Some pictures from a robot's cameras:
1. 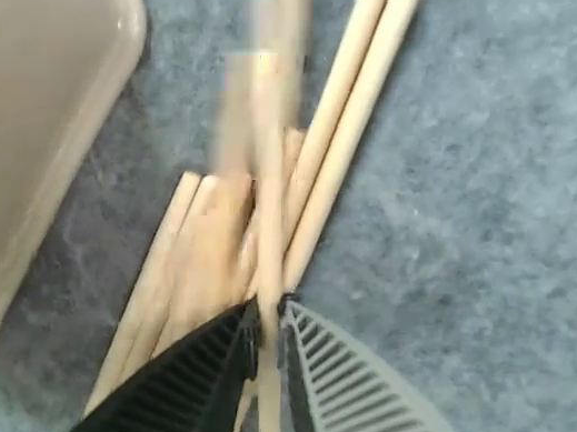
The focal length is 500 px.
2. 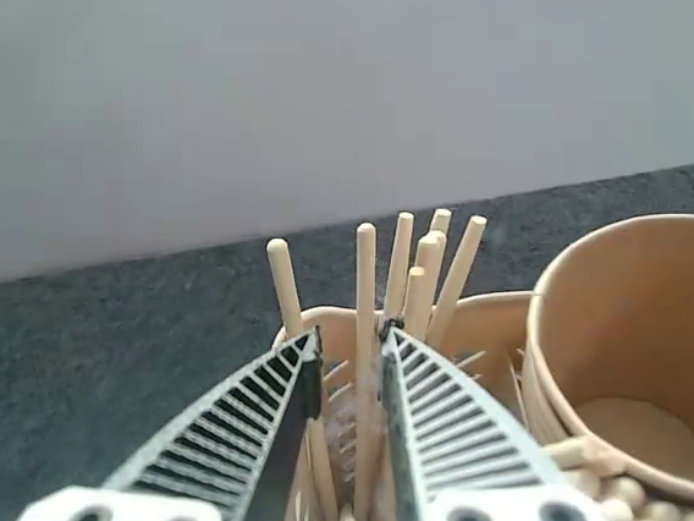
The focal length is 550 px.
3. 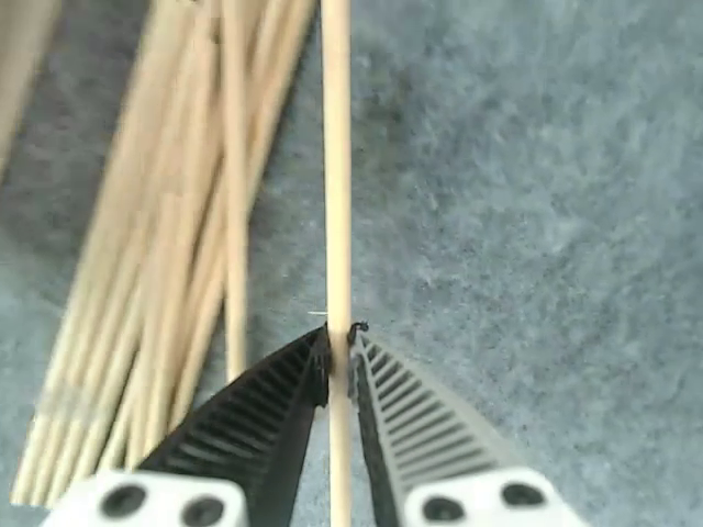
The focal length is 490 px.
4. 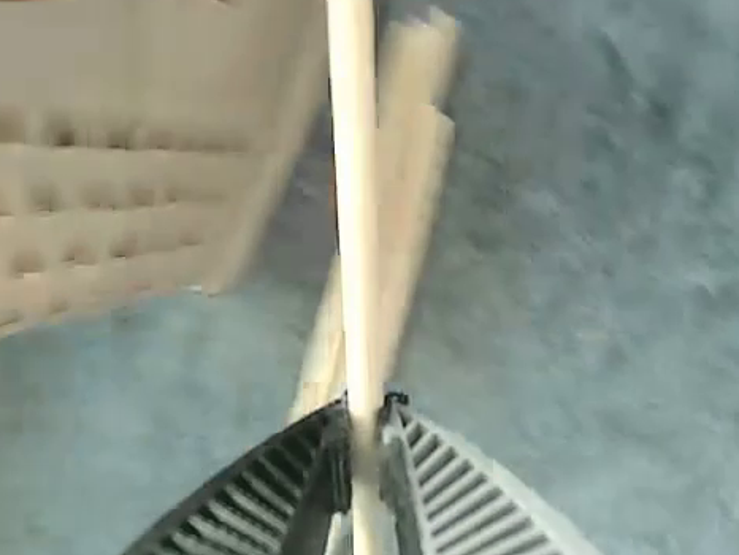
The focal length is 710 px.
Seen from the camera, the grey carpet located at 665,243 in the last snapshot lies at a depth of 196 millimeters.
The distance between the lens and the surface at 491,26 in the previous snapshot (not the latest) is 123 millimeters.
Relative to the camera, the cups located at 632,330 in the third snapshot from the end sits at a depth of 178 millimeters.
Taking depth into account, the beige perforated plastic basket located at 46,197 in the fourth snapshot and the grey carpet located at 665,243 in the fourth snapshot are 156 millimeters apart.
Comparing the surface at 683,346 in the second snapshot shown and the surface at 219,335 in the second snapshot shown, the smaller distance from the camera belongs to the surface at 683,346 in the second snapshot shown.
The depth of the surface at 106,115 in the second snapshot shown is 339 millimeters.
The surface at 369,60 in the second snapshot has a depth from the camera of 338 millimeters.
